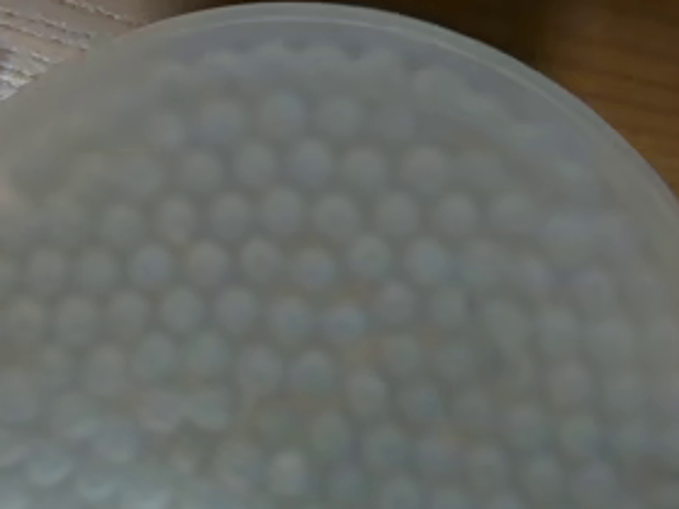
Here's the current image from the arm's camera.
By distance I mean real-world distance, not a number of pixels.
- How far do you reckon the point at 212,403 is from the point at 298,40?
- 1.4 inches
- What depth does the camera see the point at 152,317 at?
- 2.9 inches
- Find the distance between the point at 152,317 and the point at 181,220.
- 0.4 inches
